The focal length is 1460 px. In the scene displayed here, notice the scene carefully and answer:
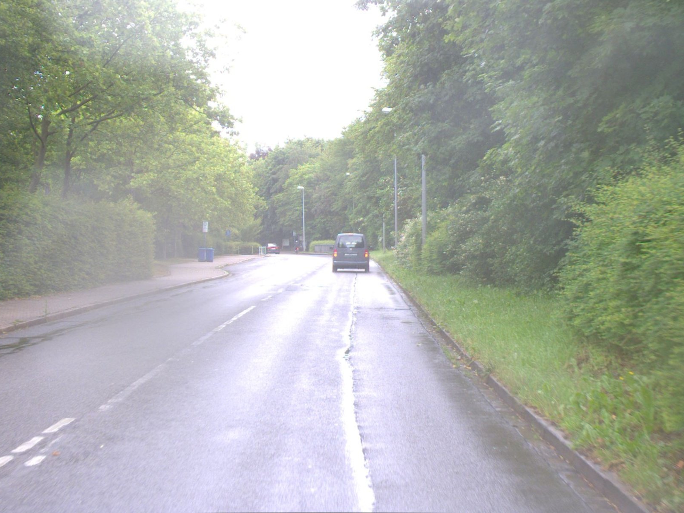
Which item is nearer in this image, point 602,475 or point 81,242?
point 602,475

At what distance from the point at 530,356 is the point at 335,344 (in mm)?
6158

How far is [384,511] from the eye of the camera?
26.6 ft

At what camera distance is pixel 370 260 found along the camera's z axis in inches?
2674

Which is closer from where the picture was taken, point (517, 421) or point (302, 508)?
point (302, 508)

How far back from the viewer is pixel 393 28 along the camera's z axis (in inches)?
1306

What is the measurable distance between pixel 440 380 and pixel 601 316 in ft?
6.08

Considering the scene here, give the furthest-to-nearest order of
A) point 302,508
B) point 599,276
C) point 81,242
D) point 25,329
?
point 81,242, point 25,329, point 599,276, point 302,508

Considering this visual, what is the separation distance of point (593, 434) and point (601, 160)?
939cm

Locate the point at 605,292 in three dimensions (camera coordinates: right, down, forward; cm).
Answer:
(274, 37, 1529)

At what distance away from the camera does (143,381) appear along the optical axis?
1498 centimetres

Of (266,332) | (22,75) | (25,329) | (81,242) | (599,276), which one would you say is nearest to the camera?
(599,276)

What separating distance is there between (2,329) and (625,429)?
50.1 feet

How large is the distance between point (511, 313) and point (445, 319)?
4491mm

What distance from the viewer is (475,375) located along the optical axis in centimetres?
1596

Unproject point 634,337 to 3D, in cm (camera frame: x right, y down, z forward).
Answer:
(265, 73, 1336)

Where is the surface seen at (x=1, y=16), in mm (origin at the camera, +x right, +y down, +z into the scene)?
(-5504, -3847, 23564)

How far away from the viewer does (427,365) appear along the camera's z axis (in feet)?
55.9

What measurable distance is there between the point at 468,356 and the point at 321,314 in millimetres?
9559

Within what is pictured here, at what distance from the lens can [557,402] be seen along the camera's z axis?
11.8 m

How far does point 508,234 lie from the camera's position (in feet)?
94.4

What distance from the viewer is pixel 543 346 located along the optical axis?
51.3 ft
